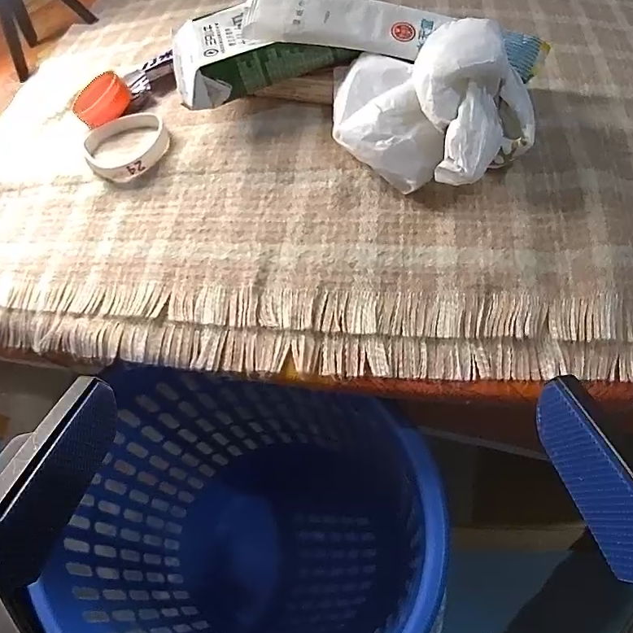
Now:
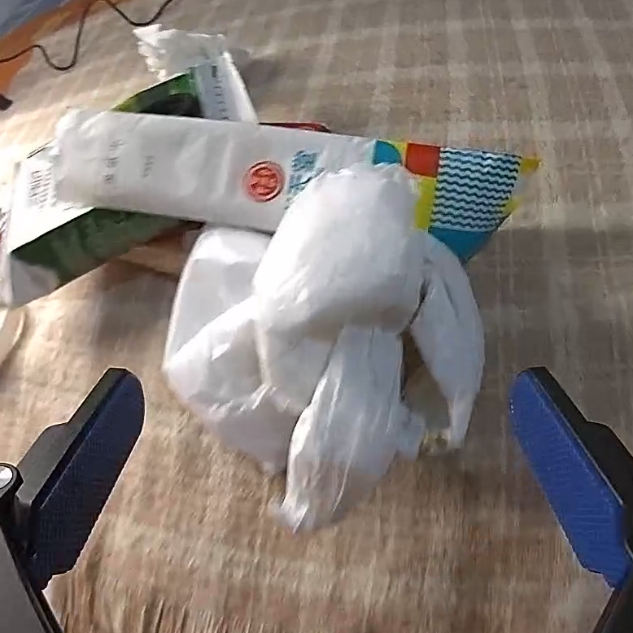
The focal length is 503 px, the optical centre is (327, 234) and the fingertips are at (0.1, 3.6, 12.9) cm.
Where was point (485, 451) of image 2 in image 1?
[535, 182]
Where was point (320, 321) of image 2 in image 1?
[461, 75]
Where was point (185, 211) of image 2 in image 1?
[351, 44]
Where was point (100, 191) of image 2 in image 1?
[288, 30]
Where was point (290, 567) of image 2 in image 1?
[426, 251]
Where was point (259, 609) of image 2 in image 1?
[406, 282]
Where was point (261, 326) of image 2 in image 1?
[422, 83]
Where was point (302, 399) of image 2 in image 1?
[449, 116]
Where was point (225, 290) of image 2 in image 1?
[381, 83]
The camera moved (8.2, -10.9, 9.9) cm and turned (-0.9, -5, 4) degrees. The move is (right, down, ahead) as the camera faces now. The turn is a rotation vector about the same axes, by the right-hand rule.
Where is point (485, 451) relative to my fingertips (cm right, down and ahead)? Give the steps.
Same point in image 1: (535, 182)
Lens distortion: too large to triangulate
Depth by eye ≈ 14.2 cm
Right of the camera ≈ 5.0 cm
Down from the camera ≈ 6.8 cm
Offset = (right, down, depth) - fingertips = (5.0, 6.8, 14.2) - (0.1, 3.6, 12.9) = (4.9, 3.2, 1.3) cm
Between the fingers? no
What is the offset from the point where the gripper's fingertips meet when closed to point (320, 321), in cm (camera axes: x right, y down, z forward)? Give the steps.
Same point in image 1: (461, 75)
Lens distortion: too large to triangulate
Depth by eye ≈ 12.4 cm
Right of the camera = (x - centre x) · depth / focal length = (320 - 327) · 12.4 / 503 = -0.2 cm
Down from the camera = (y - centre y) · depth / focal length = (321 - 234) · 12.4 / 503 = 2.1 cm
Offset = (right, down, depth) - fingertips = (-0.2, 2.1, 12.4) - (0.1, 3.6, 12.9) = (-0.3, -1.5, -0.5) cm
Between the fingers? maybe
